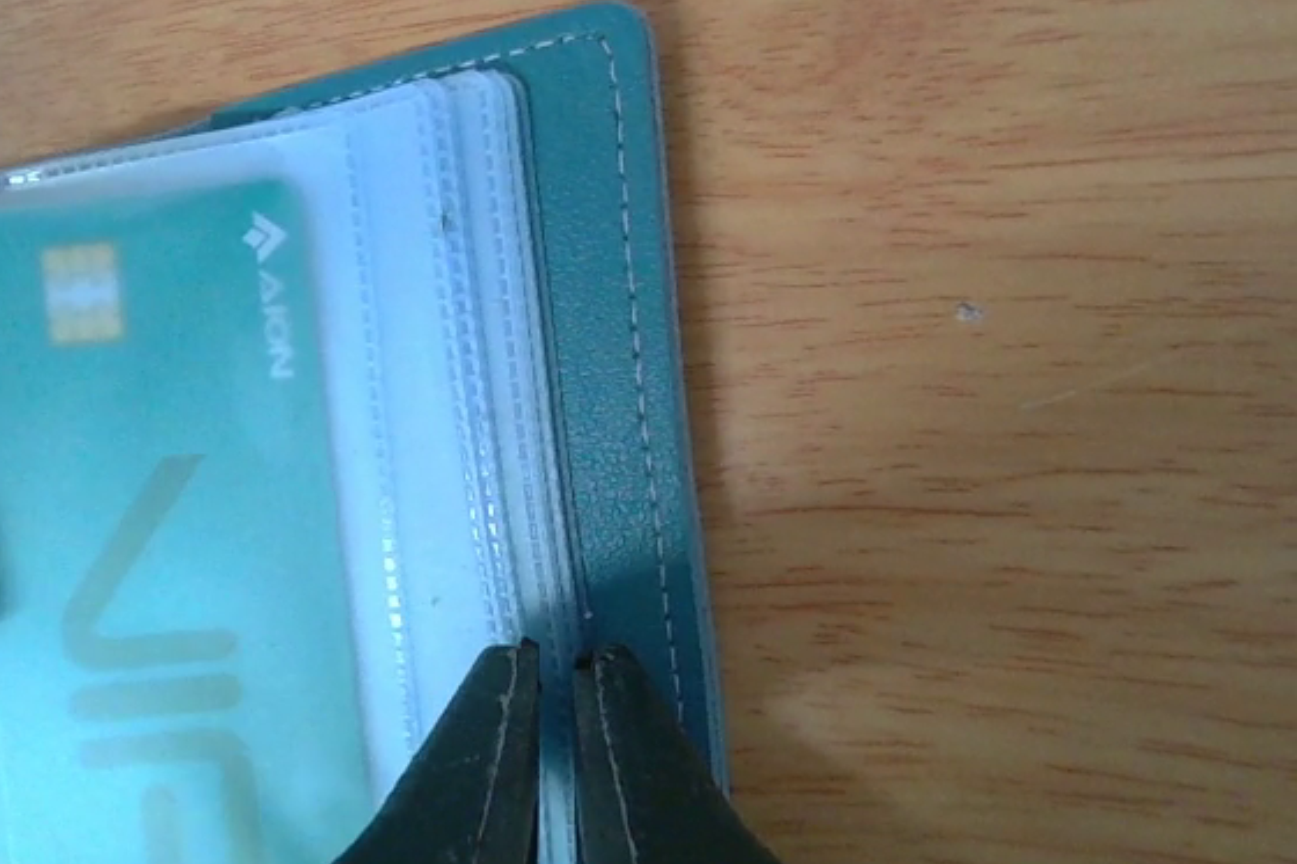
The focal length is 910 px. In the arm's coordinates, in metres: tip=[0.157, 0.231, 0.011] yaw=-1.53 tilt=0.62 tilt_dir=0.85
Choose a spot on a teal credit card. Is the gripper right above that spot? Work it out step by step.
Teal credit card: at (86, 378)
Spot straight below the gripper: (557, 696)
Offset right in the picture ≈ -0.052 m
Offset up in the picture ≈ 0.033 m
Picture right, in the arm's axes = (cos(yaw), sin(yaw)) = (cos(-1.53), sin(-1.53)) = (0.041, -0.999)
Picture up, in the arm's axes = (-sin(yaw), cos(yaw)) = (0.999, 0.041)
Move = offset right × picture right + offset up × picture up = -0.052 × (0.041, -0.999) + 0.033 × (0.999, 0.041) = (0.031, 0.053) m
Goal = tip + move = (0.157, 0.231) + (0.031, 0.053) = (0.188, 0.284) m
Length of the move = √(0.031² + 0.053²) = 0.061 m
Lined up (within 0.02 m)? 0.061 ≥ 0.02, so no
